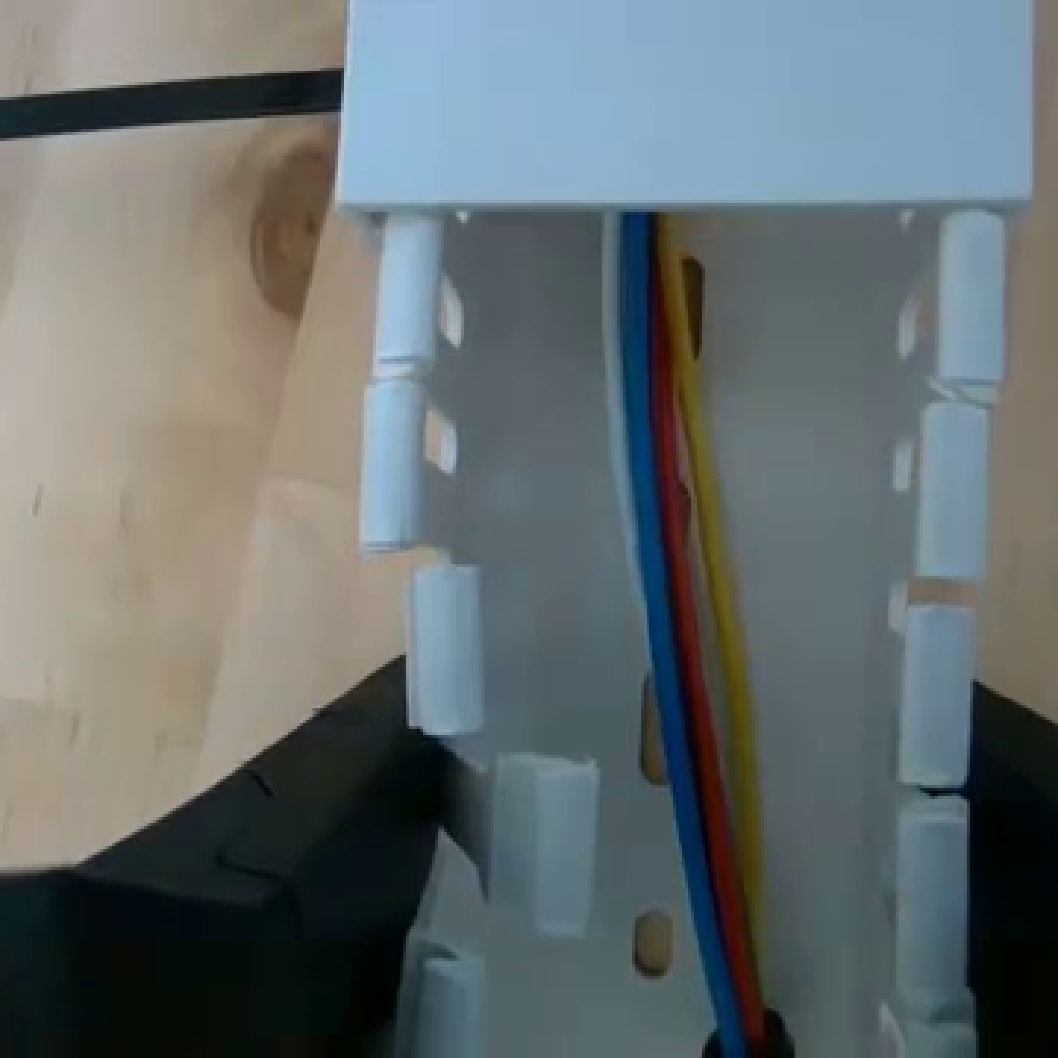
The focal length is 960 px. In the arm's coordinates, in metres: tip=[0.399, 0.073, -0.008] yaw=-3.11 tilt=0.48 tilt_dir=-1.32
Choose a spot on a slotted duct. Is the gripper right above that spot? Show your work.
Slotted duct: at (821, 471)
Spot straight below the gripper: (675, 705)
Offset right in the image ≈ 0.016 m
Offset up in the image ≈ 0.026 m
Image right, in the arm's axes = (cos(yaw), sin(yaw)) = (cos(-3.11), sin(-3.11)) = (-1.000, -0.032)
Image up, in the arm's axes = (-sin(yaw), cos(yaw)) = (0.032, -1.000)
Move = offset right · image right + offset up · image up = 0.016 · (-1.000, -0.032) + 0.026 · (0.032, -1.000) = (-0.015, -0.027) m
New position = tip + move = (0.399, 0.073) + (-0.015, -0.027) = (0.384, 0.046) m
Length of the move = √((-0.015)² + (-0.027)²) = 0.031 m
Lined up (within 0.02 m)? 0.031 ≥ 0.02, so no
